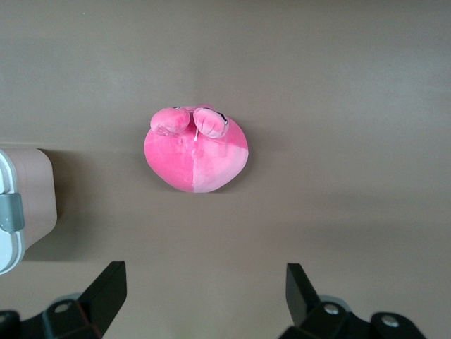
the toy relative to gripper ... left by 3 cm, up by 6 cm, forward by 28 cm
